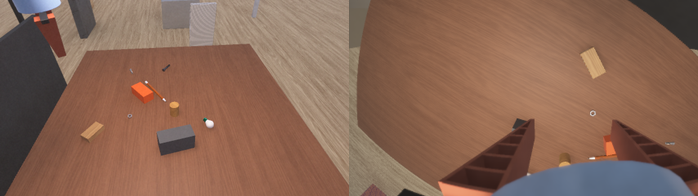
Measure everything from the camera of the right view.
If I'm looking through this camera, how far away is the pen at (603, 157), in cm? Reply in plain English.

Estimated at 44.1 cm.

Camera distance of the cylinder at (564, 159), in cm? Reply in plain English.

I'd estimate 43.4 cm.

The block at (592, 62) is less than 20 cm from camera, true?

No

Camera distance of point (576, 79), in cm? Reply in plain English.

It's about 39.8 cm away.

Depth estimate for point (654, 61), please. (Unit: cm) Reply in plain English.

That's 35.1 cm.

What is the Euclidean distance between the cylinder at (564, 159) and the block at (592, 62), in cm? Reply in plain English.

Approximately 23.9 cm.

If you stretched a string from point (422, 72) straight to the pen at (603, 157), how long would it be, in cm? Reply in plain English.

Somewhere around 52.8 cm.

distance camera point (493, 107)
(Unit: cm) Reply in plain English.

45.4 cm.

